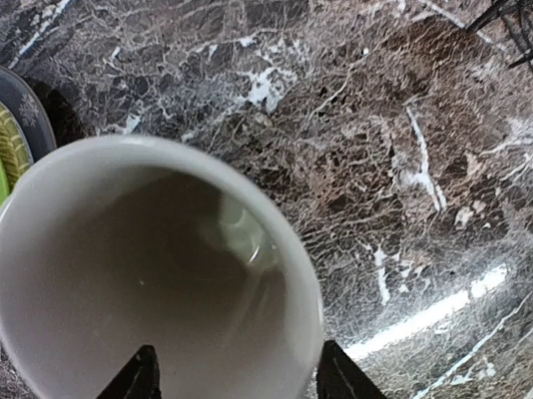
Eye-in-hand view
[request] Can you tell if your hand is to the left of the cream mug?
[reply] Nope
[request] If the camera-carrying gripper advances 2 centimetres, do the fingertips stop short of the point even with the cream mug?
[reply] Yep
